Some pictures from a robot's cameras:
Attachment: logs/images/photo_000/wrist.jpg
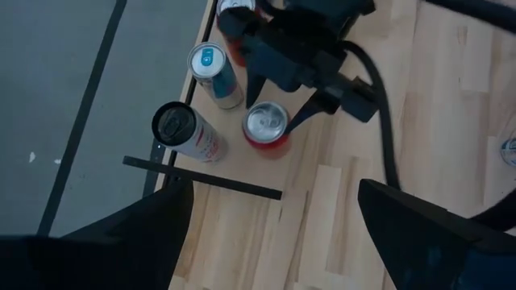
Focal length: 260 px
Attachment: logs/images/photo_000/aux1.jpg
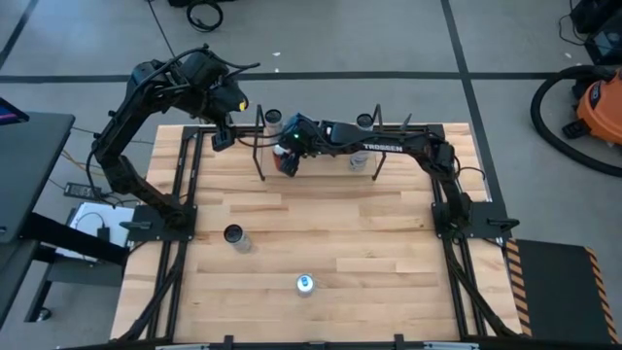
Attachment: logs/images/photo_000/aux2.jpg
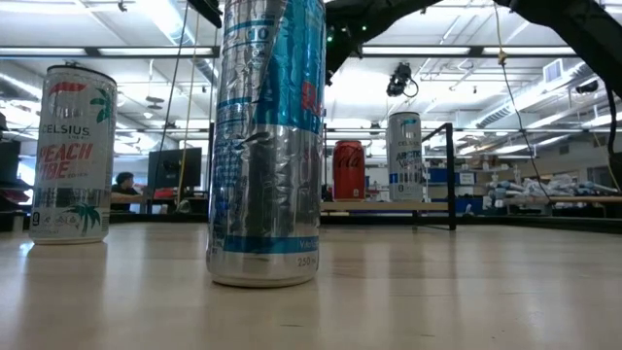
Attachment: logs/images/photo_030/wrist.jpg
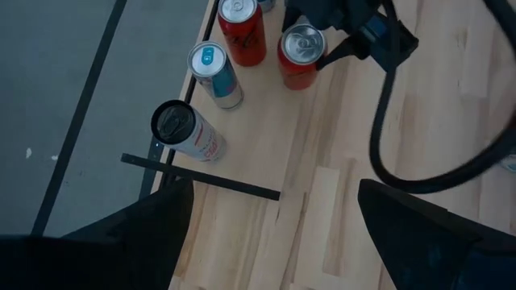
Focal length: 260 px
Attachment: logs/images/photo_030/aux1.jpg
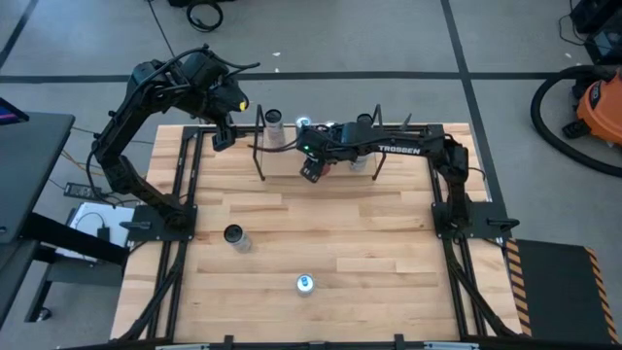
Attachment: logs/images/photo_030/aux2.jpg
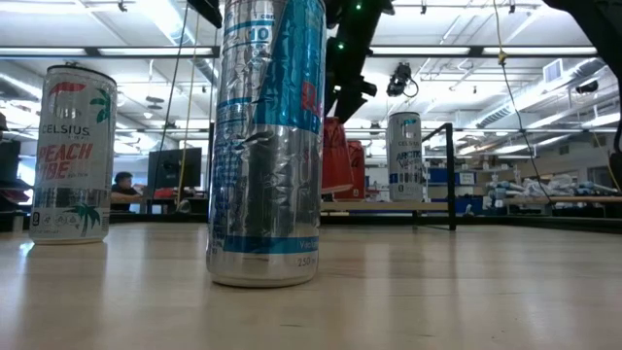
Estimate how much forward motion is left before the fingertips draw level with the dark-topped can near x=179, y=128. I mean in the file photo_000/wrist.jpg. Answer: 19.4 centimeters
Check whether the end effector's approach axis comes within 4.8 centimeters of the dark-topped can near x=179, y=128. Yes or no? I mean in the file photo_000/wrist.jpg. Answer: no
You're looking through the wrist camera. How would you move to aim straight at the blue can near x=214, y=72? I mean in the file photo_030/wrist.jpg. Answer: left 6.9 centimeters, up 3.1 centimeters
